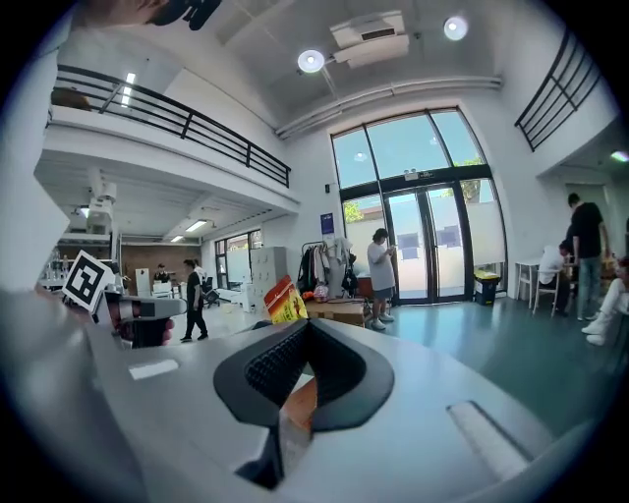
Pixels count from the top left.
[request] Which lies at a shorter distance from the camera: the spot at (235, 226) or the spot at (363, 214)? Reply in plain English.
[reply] That's the spot at (363, 214).
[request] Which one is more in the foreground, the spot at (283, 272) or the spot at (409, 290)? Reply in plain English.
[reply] The spot at (409, 290) is the nearer one.
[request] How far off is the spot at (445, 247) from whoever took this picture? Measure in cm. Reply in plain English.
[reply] It's about 231 centimetres away.
